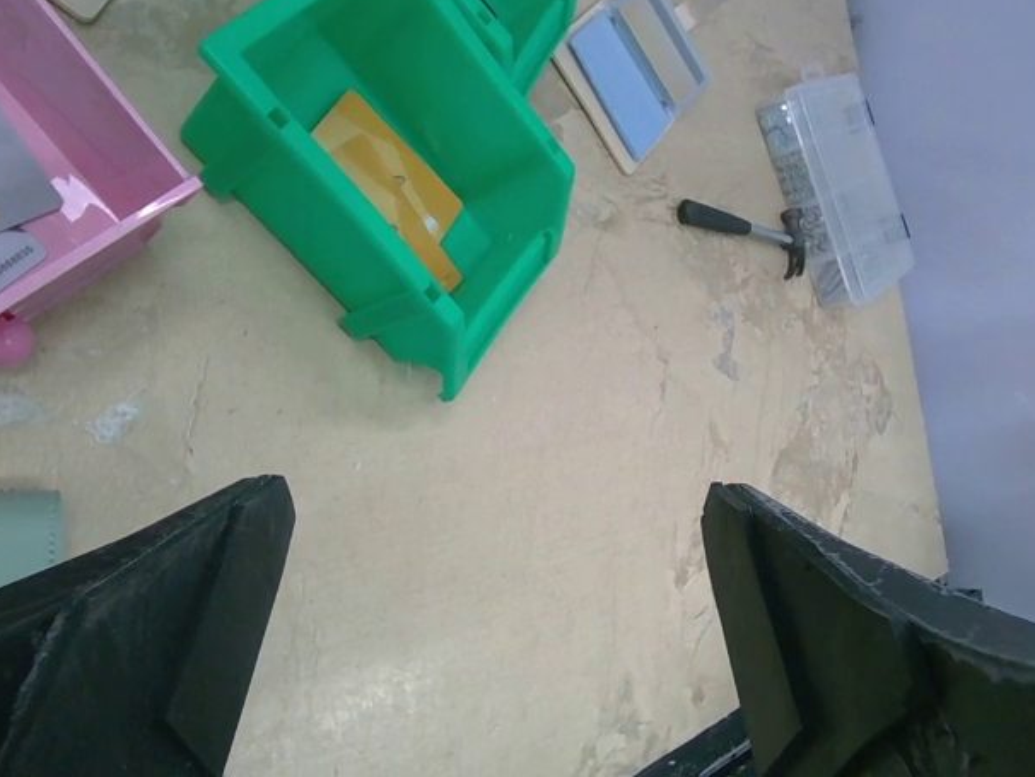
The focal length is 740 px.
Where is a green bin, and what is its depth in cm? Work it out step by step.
Pixel: (364, 33)
Opposite edges: (287, 246), (518, 90)
Size in the image = √((518 − 287)² + (246 − 90)²) = 279 px
True size ≈ 13.2 cm
Distance = focal length × true size / size in the image = 740 × 13.2 / 279 = 35.0 cm
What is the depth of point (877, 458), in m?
0.718
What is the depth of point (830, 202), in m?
0.648
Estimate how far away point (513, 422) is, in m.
0.429
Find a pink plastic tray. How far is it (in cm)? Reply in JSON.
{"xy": [116, 175], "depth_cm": 27.9}
